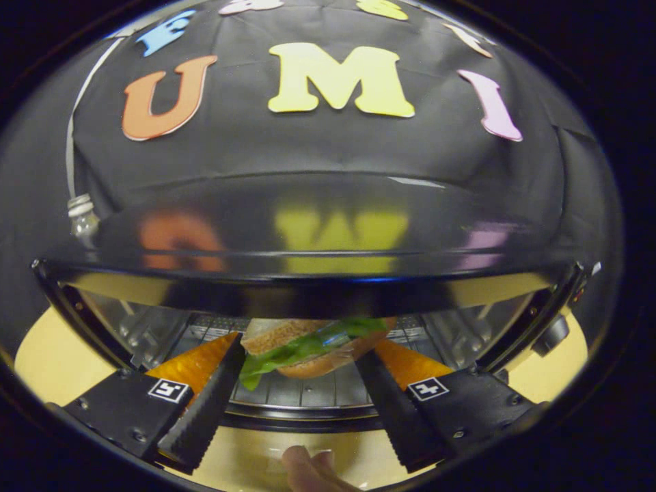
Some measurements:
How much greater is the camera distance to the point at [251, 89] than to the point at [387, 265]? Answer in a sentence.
The difference in camera distance, the point at [251, 89] minus the point at [387, 265], is 295 millimetres.

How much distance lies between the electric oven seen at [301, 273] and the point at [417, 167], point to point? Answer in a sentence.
Between the electric oven seen at [301, 273] and the point at [417, 167], the distance is 519 millimetres.

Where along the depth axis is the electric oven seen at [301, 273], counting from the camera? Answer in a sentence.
The picture puts the electric oven seen at [301, 273] at a depth of 62 millimetres.

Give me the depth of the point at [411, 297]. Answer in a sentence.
The point at [411, 297] has a depth from the camera of 69 millimetres.

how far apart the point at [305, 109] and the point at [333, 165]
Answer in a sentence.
The estimated distance from the point at [333, 165] to the point at [305, 109] is 168 millimetres.

